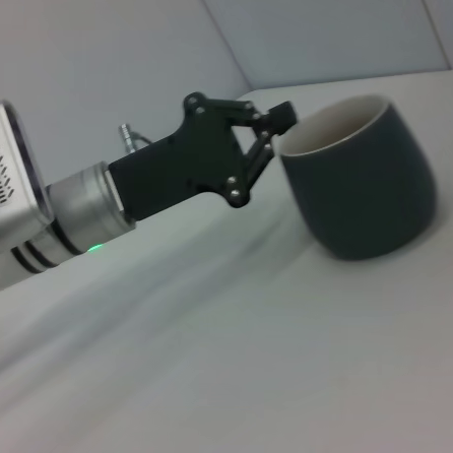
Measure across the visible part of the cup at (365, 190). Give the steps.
Physical size ~ 11.1 cm
Edge pixels: (328, 106), (392, 251)
Size in the image = sqrt((392 - 328)**2 + (251 - 106)**2) = 158 px
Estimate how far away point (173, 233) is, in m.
0.625
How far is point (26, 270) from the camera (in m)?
0.437
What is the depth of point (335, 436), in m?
0.302
